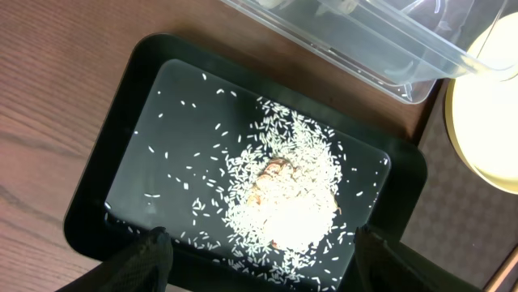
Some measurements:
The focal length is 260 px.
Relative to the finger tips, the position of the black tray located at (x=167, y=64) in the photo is higher.
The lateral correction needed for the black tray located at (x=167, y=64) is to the left.
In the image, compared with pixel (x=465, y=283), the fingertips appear higher.
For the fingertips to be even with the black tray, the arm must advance 0.176 m.
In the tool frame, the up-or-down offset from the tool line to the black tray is 0.034 m up.
